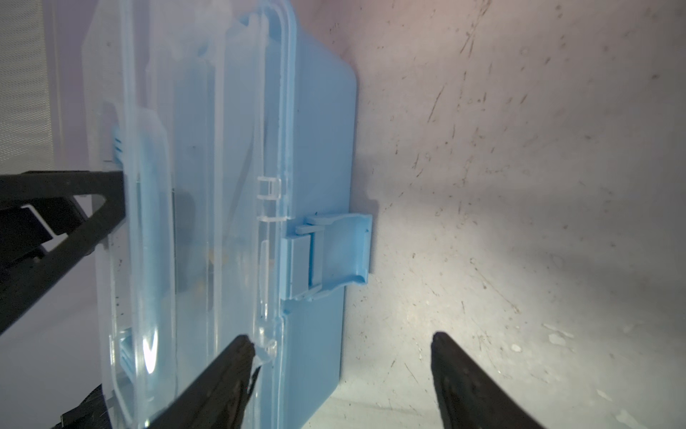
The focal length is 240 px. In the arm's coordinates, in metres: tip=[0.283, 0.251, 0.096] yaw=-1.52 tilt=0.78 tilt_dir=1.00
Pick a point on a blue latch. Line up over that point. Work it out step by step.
Blue latch: at (325, 255)
Going straight down, the gripper lands at: (419, 289)
Error right in the image ≈ -0.042 m
Error up in the image ≈ 0.022 m
Image right, in the arm's axes = (cos(yaw), sin(yaw)) = (cos(-1.52), sin(-1.52)) = (0.051, -0.999)
Image up, in the arm's axes = (-sin(yaw), cos(yaw)) = (0.999, 0.051)
Move = error right × image right + error up × image up = -0.042 × (0.051, -0.999) + 0.022 × (0.999, 0.051) = (0.020, 0.043) m
Target = tip + move = (0.283, 0.251) + (0.020, 0.043) = (0.303, 0.294) m
Distance to move = √(0.020² + 0.043²) = 0.047 m
Already lined up (within 0.02 m)? 0.047 ≥ 0.02, so no
